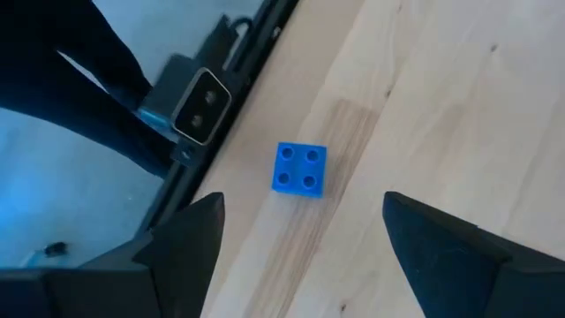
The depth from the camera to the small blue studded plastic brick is 7 inches.
